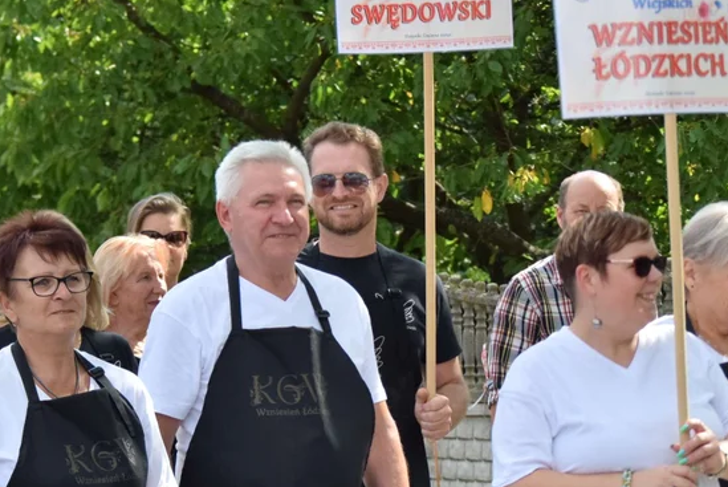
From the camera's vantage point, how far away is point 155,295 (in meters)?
13.4

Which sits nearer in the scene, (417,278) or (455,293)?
(417,278)

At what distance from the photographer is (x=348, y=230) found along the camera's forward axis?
38.3 ft

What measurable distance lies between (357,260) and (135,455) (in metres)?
2.70

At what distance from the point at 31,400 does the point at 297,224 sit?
1087 mm

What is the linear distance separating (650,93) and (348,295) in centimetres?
108

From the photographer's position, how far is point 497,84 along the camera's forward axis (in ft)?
85.5

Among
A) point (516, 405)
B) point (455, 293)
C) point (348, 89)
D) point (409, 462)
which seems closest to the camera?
point (516, 405)

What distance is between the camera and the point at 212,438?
31.0 feet

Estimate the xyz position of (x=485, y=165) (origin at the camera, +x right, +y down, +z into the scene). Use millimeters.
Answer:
(867, -556, 26692)

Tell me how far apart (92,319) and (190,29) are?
17.7 meters

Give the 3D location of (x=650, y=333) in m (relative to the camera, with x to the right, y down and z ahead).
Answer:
(0.73, 0.23, 9.58)

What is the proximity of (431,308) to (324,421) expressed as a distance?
212cm

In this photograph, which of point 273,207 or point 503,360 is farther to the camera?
point 503,360

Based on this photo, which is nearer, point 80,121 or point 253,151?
point 253,151

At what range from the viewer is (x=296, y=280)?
9.99m

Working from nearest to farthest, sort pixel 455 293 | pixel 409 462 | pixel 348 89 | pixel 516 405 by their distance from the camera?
pixel 516 405 → pixel 409 462 → pixel 455 293 → pixel 348 89

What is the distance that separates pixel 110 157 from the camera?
31.0m

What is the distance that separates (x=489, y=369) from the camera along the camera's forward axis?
43.5 feet

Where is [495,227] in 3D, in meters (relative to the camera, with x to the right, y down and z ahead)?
(1.00, -0.12, 28.66)

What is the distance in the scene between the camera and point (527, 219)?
29.9 m

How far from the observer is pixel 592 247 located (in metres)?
9.41

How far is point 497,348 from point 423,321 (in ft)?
4.12
